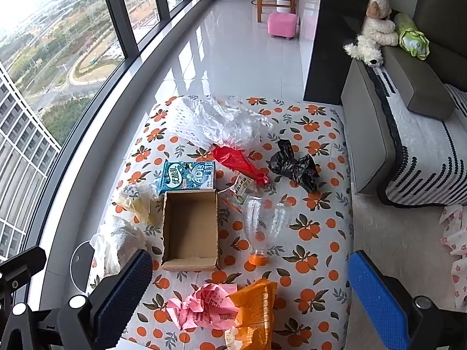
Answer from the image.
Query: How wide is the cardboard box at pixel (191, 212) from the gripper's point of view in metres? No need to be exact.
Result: Somewhere near 0.10 meters.
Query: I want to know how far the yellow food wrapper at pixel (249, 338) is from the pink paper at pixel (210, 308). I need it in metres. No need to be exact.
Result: I'd say 0.08 meters.
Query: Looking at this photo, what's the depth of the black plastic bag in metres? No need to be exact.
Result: The depth is 0.44 meters.
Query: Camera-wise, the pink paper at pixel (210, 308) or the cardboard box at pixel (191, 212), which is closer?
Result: The pink paper is in front.
